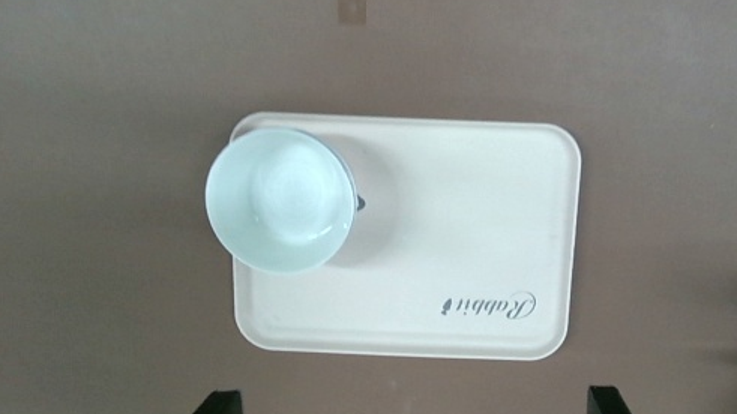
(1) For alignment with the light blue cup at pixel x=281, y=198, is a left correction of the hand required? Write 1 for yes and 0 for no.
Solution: 1
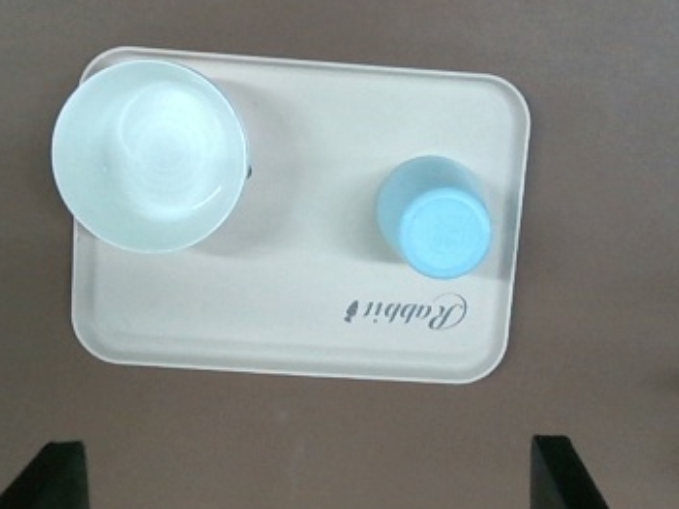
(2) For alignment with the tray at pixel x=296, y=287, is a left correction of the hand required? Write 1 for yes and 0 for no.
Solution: 1
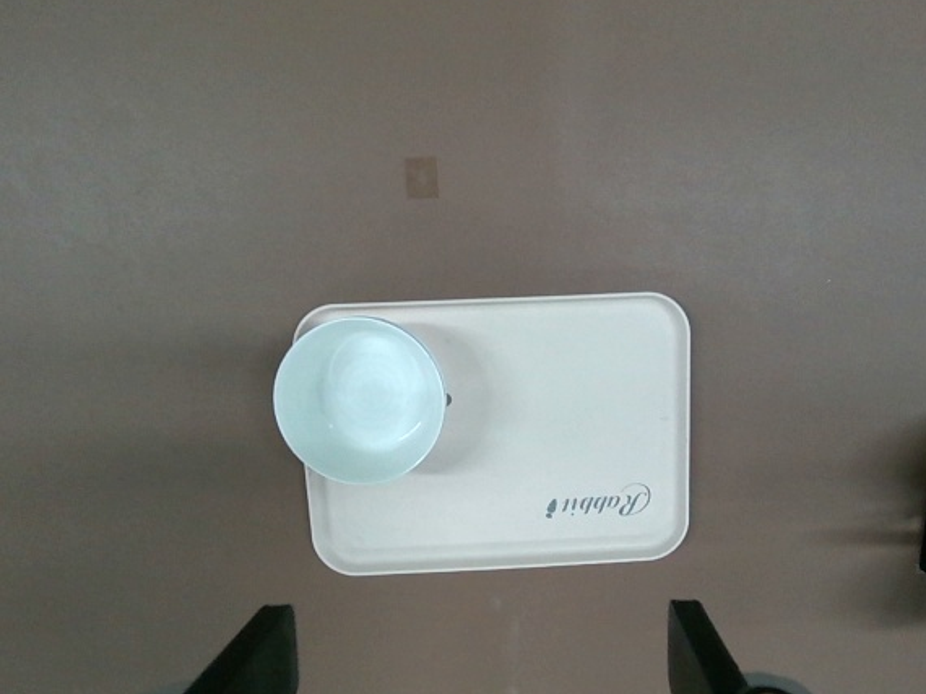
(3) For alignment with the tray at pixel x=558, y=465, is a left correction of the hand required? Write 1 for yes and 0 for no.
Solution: 0
